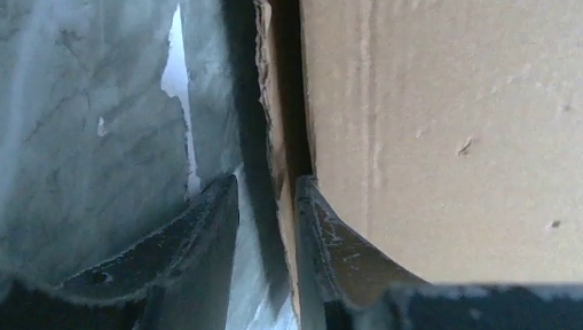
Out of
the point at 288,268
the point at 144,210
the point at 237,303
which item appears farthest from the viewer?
the point at 288,268

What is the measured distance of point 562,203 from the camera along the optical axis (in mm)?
159

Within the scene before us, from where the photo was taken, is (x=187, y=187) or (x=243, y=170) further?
(x=243, y=170)

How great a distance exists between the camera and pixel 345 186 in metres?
0.150

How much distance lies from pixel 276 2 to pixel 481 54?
0.055 m

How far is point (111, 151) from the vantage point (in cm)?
10.3

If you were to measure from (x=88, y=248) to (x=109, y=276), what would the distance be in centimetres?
3.1

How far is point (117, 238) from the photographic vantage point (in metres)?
0.111

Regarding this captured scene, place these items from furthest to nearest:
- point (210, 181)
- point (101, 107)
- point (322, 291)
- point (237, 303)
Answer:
point (237, 303), point (210, 181), point (101, 107), point (322, 291)

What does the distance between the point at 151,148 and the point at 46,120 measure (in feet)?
0.102

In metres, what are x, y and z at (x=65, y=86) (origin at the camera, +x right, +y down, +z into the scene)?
(-0.041, -0.014, 0.088)

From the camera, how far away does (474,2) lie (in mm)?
116

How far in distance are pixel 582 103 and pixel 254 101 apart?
9.5cm

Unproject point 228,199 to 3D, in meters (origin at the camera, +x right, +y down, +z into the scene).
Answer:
(-0.017, 0.009, 0.133)

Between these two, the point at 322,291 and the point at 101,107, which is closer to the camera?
the point at 322,291

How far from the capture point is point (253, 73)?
0.507 feet

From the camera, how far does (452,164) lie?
147 millimetres

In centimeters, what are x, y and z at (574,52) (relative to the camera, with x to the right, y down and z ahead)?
(7.3, -2.9, 12.6)

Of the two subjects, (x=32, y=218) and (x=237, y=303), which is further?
(x=237, y=303)

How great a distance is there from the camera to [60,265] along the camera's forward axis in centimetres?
9.7

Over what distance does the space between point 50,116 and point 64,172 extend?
1.2 centimetres

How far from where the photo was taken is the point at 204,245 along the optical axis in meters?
0.096
